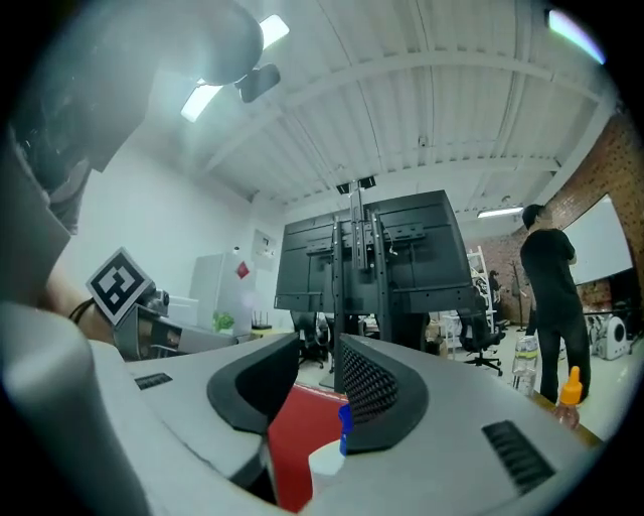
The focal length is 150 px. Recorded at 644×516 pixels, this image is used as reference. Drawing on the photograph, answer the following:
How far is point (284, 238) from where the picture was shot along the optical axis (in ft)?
4.052

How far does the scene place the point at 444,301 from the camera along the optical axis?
58.3cm

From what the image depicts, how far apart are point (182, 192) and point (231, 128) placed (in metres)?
1.041

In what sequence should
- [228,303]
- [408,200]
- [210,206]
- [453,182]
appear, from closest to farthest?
[408,200] < [228,303] < [210,206] < [453,182]

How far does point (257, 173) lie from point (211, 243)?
1.336 meters

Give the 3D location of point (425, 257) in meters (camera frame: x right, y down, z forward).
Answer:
(0.546, 0.001, 0.704)

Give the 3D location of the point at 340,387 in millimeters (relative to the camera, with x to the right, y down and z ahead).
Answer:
(94, 599, 576)

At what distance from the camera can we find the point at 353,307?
0.760 meters

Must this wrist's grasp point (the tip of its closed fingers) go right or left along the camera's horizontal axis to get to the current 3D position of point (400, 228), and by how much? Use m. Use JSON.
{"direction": "right", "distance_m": 0.423}

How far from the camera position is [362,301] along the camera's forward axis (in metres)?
0.750

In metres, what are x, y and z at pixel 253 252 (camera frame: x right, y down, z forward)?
(-1.050, -0.077, 2.280)

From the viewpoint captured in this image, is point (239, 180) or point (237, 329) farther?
point (239, 180)

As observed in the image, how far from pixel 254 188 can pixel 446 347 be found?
3.739 meters

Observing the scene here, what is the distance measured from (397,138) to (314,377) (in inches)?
141.20

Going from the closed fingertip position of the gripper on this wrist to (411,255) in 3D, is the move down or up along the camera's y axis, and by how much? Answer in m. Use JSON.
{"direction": "up", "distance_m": 0.063}

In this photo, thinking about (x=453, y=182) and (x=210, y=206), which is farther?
(x=453, y=182)

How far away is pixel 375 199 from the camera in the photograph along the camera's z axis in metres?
2.822

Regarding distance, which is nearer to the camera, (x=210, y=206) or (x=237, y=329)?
(x=237, y=329)

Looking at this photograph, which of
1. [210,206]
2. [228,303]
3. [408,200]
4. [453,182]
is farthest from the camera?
[453,182]

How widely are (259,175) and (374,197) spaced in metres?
2.155

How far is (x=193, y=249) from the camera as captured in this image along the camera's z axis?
160.0 centimetres

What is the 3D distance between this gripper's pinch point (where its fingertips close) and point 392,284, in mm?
740

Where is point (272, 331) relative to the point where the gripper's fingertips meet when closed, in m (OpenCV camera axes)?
(-0.620, 0.912, 1.734)

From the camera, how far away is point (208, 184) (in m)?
1.857

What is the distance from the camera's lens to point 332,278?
0.849 m

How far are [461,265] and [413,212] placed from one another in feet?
1.327

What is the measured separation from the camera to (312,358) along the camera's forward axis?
2550 mm
